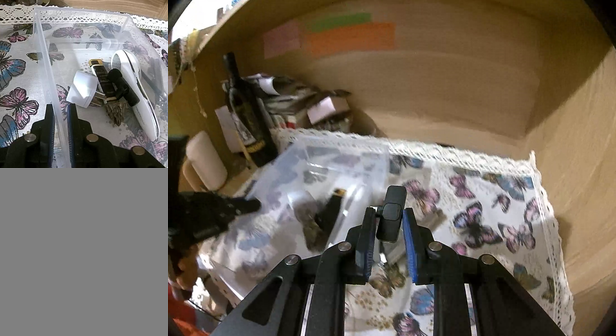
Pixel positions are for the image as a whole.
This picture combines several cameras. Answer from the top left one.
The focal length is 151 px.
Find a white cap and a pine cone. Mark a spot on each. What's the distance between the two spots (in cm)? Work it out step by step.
White cap: at (82, 88), depth ≈ 17.0 cm
Pine cone: at (115, 111), depth ≈ 17.9 cm
Difference in the image plane ≈ 5.4 cm
Depth difference = 17.9 − 17.0 = 0.9 cm
Total distance = √(difference in the image plane² + depth difference²) = √(5.4² + 0.9²) = 5.5 cm
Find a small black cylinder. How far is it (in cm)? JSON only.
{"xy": [123, 86], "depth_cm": 19.0}
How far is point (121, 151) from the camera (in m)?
0.070
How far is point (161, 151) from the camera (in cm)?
16.2
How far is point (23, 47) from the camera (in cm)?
24.6
